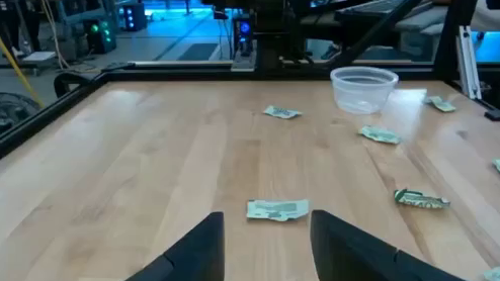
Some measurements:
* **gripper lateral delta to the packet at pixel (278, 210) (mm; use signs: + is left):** -32
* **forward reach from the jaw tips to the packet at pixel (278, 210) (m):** 0.19
